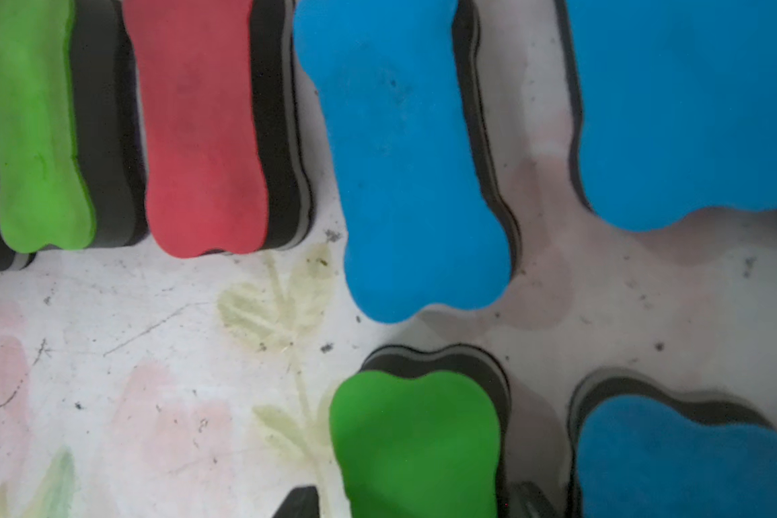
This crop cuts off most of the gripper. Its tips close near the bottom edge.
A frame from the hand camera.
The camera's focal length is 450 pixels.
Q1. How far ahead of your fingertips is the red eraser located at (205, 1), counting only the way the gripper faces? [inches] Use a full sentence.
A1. Measured along the approach axis, the fingertips are short of the red eraser located at (205, 1) by 2.3 in.

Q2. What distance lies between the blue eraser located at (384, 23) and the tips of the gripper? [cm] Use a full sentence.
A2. The separation between the fingertips and the blue eraser located at (384, 23) measures 9.5 cm.

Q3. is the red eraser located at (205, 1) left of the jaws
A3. Yes

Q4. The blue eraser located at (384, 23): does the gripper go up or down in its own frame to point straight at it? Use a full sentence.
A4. In the gripper frame, the vertical direction toward the blue eraser located at (384, 23) is up.

